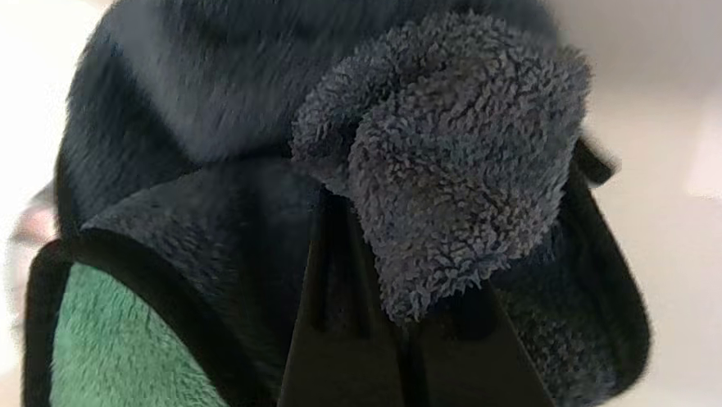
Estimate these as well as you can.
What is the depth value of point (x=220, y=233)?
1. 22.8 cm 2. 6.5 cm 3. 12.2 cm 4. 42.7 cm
3
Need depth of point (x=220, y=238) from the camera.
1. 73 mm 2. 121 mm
2
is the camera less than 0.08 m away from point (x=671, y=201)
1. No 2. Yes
1
